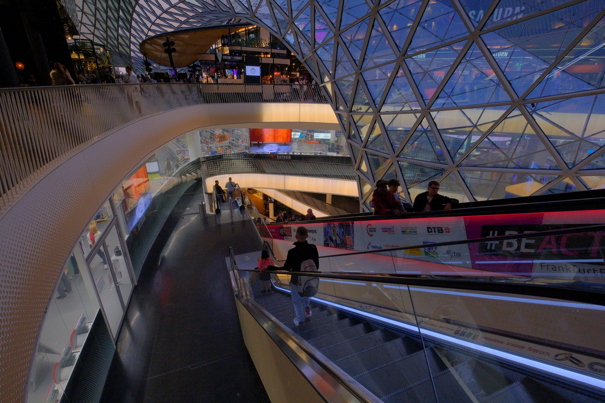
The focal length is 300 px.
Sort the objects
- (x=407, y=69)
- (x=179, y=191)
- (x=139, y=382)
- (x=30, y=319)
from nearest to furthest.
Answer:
(x=30, y=319), (x=139, y=382), (x=407, y=69), (x=179, y=191)

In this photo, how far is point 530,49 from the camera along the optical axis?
6789mm

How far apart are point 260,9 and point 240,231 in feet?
46.6

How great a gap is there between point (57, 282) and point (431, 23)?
10.6 meters

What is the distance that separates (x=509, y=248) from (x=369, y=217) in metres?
4.02

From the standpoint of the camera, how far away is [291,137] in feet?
92.9

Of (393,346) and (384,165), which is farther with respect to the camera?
(384,165)

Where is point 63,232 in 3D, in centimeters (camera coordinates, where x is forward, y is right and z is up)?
(487, -391, -51)

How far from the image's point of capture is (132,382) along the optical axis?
5996mm

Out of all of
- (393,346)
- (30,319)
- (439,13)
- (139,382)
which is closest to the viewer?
(393,346)

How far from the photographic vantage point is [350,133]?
1546cm

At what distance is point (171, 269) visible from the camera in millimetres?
10203

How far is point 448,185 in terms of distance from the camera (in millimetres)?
10078

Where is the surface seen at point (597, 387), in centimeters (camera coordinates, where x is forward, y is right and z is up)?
(157, 155, -98)

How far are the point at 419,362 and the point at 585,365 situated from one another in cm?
99

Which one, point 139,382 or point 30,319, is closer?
point 30,319

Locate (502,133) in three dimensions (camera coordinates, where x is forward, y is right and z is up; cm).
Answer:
(797, 537, 182)

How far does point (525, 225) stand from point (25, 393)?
22.2 feet

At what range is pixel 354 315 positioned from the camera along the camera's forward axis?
3934mm

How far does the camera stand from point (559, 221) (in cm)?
390

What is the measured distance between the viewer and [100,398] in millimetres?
5613

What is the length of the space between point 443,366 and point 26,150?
5729 millimetres

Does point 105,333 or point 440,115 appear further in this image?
point 440,115
